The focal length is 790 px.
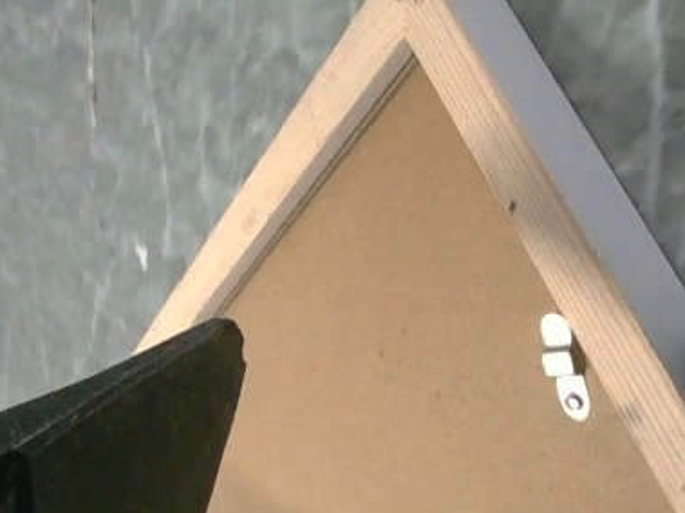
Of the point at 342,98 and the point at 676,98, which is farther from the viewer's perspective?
the point at 342,98

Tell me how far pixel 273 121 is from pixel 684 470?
16.9 cm

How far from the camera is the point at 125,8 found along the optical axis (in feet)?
1.08

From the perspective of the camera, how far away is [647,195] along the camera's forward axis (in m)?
0.15

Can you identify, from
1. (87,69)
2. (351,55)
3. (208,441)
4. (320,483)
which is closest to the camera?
(208,441)

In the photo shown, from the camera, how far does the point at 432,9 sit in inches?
6.61

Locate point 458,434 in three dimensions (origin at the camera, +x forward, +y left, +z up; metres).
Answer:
(0.210, -0.031, -0.048)

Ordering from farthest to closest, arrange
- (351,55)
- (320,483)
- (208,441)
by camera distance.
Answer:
(320,483) > (351,55) > (208,441)

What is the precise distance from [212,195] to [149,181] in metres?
0.05

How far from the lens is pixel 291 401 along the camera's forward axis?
277 mm

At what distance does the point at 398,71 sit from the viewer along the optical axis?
0.625ft

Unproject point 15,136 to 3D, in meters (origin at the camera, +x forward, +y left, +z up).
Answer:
(0.463, 0.173, 0.066)

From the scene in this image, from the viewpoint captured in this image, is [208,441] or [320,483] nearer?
[208,441]

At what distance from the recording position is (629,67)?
0.493 ft

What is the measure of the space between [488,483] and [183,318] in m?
0.14

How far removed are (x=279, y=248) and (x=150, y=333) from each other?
0.337 feet

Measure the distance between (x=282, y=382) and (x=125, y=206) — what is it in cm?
13.0

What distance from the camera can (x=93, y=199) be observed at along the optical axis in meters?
0.39

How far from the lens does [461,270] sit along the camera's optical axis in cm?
19.5

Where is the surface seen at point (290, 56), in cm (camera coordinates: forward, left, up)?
(24.6, 1.5, 6.1)

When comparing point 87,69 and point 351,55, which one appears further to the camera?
point 87,69

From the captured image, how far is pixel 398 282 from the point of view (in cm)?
21.6

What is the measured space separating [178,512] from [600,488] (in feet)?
0.31
